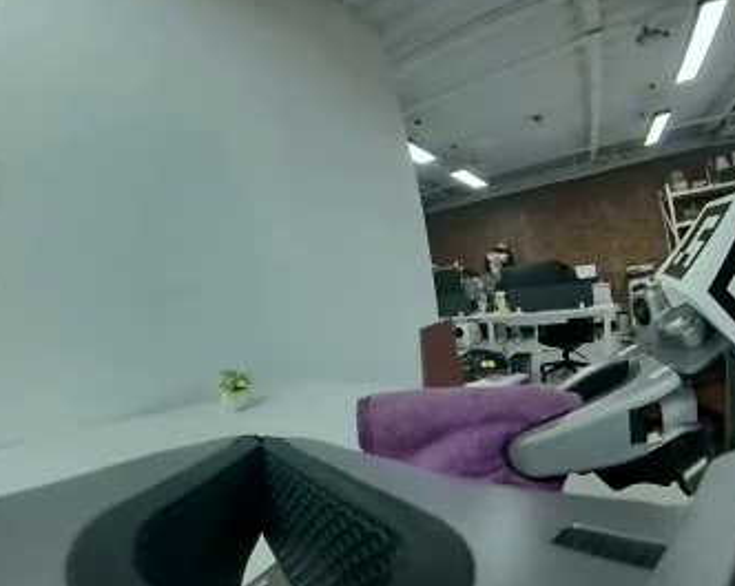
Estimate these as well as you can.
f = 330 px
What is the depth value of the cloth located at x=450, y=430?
20.8cm

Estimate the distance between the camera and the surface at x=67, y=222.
47.2cm

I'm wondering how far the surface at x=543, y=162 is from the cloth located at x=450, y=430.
644.6cm

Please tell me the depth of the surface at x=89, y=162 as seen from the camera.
50.9cm

